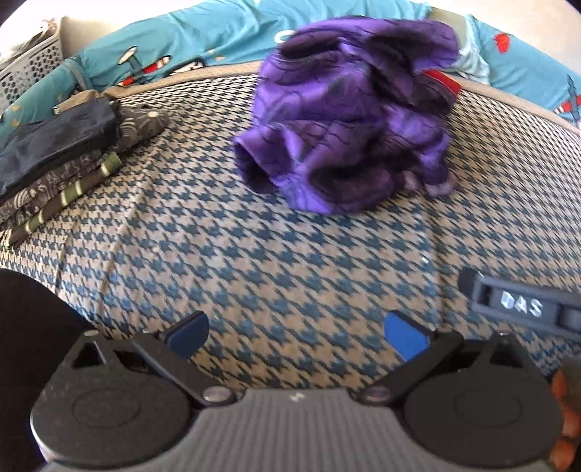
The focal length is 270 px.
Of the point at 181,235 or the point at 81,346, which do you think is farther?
the point at 181,235

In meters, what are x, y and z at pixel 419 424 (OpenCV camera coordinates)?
(0.027, 0.038, 0.046)

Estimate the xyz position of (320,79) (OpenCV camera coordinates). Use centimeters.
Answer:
(2.1, -15.4, 20.7)

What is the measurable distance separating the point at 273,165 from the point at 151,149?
230 millimetres

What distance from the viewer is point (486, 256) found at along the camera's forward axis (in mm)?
213

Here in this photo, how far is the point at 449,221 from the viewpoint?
23.9 cm

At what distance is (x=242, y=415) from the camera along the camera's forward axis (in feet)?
0.170

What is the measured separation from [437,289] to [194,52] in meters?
0.617

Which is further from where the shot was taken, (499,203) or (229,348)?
(499,203)

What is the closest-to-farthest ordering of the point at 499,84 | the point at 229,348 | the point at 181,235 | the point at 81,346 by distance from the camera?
the point at 81,346, the point at 229,348, the point at 181,235, the point at 499,84

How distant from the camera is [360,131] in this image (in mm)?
212

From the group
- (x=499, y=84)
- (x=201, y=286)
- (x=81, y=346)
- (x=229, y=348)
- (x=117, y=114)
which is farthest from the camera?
(x=499, y=84)

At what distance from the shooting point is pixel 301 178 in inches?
8.06

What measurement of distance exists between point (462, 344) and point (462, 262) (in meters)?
0.160

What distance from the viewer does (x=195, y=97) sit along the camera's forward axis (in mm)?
409

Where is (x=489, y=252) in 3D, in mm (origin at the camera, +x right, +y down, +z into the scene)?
(187, 1, 216)

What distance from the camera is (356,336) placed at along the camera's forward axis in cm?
18.8

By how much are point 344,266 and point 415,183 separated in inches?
4.61

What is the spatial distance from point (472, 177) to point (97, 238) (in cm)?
45.1

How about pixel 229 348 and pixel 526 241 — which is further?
pixel 526 241

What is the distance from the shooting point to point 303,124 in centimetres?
19.9

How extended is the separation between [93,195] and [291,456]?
1.265 ft

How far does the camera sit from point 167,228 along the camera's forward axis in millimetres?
250
